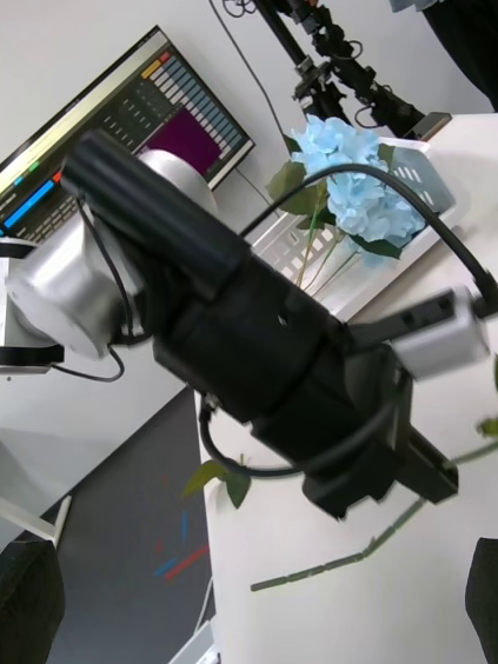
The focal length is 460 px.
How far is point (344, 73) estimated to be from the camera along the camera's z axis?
97.6cm

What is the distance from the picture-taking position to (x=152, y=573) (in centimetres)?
186.8

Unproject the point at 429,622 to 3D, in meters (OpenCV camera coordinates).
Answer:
(0.132, 0.213, 0.337)

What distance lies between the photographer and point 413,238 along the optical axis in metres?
0.611

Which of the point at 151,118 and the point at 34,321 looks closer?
the point at 34,321

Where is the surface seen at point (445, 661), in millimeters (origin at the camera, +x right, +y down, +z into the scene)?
(134, 225, 314)

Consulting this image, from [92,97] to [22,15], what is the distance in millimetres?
448

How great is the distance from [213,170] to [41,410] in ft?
5.642

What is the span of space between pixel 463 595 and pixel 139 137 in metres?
1.998

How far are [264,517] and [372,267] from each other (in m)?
0.379

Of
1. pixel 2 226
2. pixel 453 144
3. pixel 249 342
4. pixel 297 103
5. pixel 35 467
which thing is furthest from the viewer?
pixel 35 467

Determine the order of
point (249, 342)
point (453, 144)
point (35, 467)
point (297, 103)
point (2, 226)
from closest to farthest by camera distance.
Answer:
1. point (249, 342)
2. point (453, 144)
3. point (2, 226)
4. point (297, 103)
5. point (35, 467)

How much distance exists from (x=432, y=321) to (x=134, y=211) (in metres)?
0.151

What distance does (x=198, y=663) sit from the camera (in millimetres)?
1351

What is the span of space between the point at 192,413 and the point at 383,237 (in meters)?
2.112

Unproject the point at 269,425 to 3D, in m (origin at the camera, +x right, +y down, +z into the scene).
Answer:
(0.011, 0.051, 0.252)

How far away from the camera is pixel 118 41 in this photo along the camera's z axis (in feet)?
6.455

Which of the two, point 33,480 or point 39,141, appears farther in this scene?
point 33,480

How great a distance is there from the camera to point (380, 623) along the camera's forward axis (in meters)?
0.362

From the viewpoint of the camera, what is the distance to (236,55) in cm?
207.7

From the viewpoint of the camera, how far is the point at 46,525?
2750mm

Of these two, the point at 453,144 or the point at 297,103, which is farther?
the point at 297,103

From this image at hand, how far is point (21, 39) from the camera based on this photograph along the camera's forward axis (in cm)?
189.5
